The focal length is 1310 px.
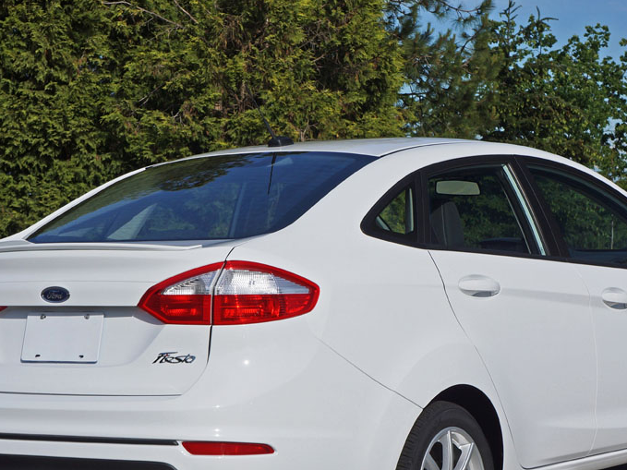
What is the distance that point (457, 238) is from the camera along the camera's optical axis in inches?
206

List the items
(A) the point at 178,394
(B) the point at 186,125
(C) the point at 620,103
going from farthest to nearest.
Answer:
(C) the point at 620,103, (B) the point at 186,125, (A) the point at 178,394

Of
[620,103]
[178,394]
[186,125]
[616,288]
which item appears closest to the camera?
[178,394]

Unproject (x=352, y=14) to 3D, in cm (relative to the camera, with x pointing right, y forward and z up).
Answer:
(74, 2505, 421)

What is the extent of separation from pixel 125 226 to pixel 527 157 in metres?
1.90

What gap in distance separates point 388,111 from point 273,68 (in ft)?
13.5

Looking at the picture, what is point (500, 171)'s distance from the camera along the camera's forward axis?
5.74 m

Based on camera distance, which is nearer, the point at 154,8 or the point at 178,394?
the point at 178,394

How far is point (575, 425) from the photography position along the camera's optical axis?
219 inches

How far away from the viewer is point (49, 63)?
23.3 m

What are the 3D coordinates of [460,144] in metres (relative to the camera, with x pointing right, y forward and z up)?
(0.64, 5.68, 0.39)

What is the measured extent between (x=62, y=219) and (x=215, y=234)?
102 cm

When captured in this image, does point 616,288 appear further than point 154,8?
No

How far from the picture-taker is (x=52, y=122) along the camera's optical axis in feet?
75.2

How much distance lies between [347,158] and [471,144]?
0.76 metres

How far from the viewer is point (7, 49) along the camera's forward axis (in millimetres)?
23148

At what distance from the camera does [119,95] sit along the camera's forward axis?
23493 millimetres

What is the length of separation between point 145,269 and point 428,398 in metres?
1.12

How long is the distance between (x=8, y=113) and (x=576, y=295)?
739 inches

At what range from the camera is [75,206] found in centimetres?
564

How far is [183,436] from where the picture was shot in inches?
169

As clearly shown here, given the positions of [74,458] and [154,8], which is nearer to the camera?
[74,458]

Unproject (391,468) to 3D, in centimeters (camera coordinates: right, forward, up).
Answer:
(27, 457, -81)
